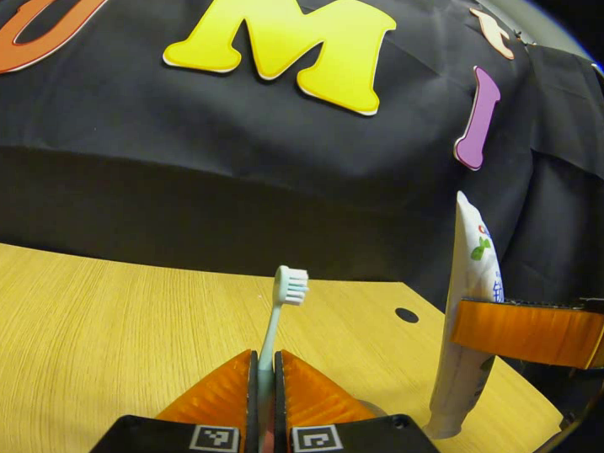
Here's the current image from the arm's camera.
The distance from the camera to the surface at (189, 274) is 0.380 m.
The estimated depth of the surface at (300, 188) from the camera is 0.403 m.
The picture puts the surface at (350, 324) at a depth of 0.384 m.
